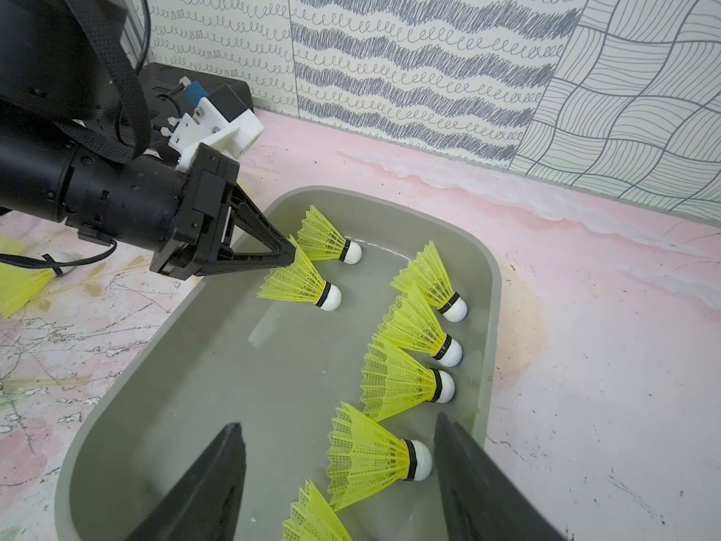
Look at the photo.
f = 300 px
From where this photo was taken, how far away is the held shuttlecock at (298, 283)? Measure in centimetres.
Around 31 cm
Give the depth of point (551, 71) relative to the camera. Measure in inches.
Around 17 in
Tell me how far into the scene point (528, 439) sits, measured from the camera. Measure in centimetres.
Around 28 cm
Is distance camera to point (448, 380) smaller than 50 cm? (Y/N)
Y
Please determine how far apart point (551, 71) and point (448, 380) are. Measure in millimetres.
Around 418 mm
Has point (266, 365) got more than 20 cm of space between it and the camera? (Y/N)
Y
